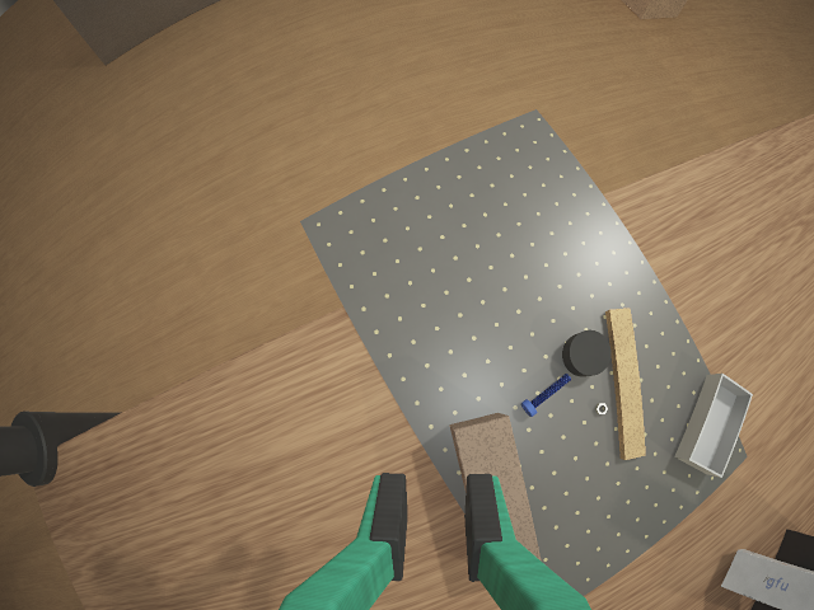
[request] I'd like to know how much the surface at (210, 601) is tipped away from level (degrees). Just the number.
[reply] 0
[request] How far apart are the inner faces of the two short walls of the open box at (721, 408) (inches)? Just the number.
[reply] 3.4
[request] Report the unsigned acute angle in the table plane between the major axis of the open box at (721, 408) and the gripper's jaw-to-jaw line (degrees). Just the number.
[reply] 61
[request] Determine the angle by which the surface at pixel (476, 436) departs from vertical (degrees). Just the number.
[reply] 90
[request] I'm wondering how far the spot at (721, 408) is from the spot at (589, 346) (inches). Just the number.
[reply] 6.9
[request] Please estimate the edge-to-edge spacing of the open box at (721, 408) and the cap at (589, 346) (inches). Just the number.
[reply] 4.6
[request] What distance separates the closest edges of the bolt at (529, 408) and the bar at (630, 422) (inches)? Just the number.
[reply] 1.8
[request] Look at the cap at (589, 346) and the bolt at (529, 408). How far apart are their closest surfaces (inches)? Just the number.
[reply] 0.2
